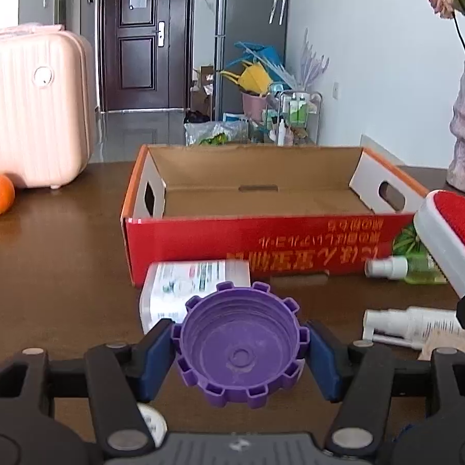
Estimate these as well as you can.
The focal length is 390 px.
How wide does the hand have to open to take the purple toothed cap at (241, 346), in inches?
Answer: 1.8 in
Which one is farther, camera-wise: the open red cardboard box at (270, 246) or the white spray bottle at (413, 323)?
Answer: the open red cardboard box
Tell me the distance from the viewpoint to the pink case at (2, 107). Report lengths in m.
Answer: 0.449 m
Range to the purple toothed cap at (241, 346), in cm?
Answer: 14.4 cm
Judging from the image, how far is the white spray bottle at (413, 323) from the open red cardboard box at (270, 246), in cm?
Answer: 14.3 cm
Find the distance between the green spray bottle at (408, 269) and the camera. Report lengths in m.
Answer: 0.357 m
